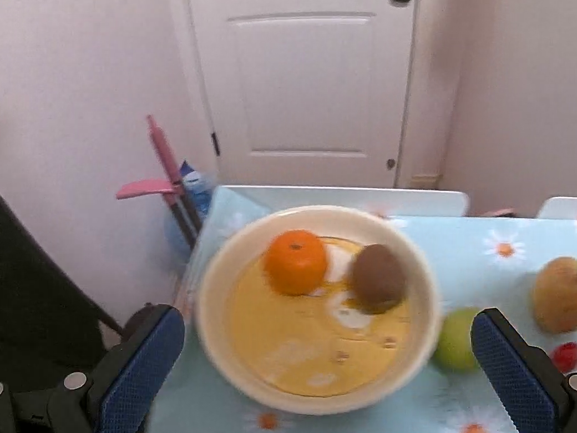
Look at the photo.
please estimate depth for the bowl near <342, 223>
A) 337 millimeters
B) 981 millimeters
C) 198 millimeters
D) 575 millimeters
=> A
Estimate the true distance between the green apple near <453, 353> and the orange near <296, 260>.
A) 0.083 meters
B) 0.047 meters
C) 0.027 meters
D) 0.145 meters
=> D
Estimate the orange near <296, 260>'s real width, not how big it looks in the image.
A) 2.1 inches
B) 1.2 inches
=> A
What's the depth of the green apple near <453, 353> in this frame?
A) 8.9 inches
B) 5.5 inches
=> A
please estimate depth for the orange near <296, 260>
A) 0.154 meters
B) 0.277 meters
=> B
